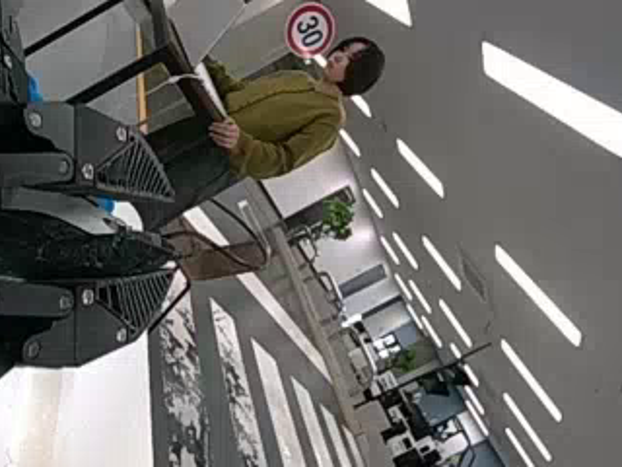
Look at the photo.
Point (214, 74) and point (288, 397) differ in depth, and the closer of them is point (214, 74).
Point (506, 238) and point (521, 341) differ in depth, and the closer of them is point (506, 238).
Point (350, 197) and point (533, 146) differ in depth, and the closer of them is point (533, 146).
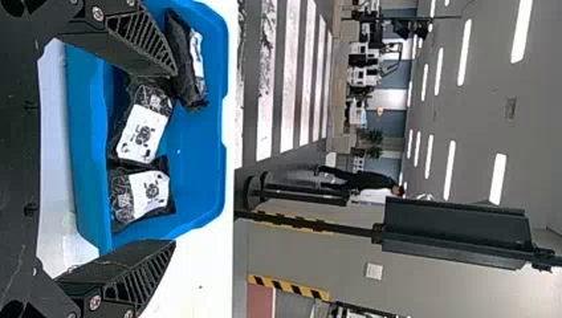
Point (260, 109) and point (473, 206) differ in depth, and the closer of them is point (473, 206).
Point (399, 84) and point (358, 207) differ in depth, and the closer of them is point (358, 207).
Point (377, 236) and point (418, 54) differ in depth, and the closer of them is point (377, 236).
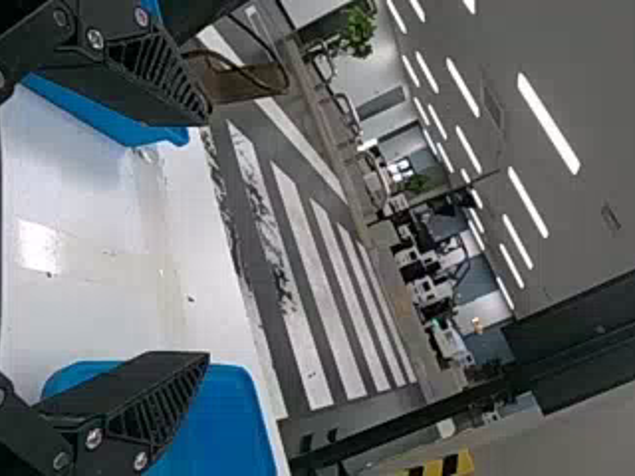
Point (346, 389) and point (401, 104) differ in depth, and the closer of them is point (346, 389).
Point (574, 308) and point (338, 145) differ in depth, and the closer of them is point (574, 308).
Point (387, 451) and point (272, 308) differ in depth, and the closer of them is point (272, 308).
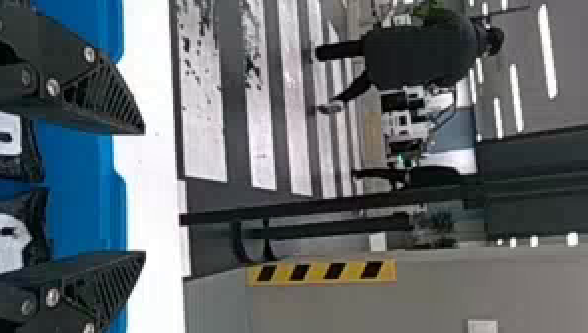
Point (244, 82) and point (455, 312) differ in depth, and the closer of them is point (455, 312).
Point (445, 144) and point (359, 268) differ in depth, and the closer of them is point (359, 268).
Point (507, 200) and point (343, 262) differ in depth, and the closer of them is point (507, 200).
